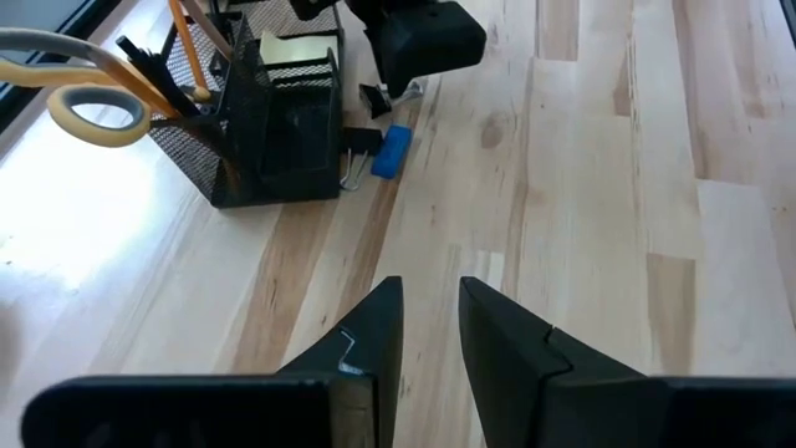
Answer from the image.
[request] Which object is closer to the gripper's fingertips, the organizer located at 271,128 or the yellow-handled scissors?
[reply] the yellow-handled scissors
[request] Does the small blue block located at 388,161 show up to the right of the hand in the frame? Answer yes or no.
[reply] no
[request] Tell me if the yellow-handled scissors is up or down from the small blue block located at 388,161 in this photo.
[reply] up
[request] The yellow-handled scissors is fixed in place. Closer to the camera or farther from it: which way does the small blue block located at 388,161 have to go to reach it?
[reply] closer
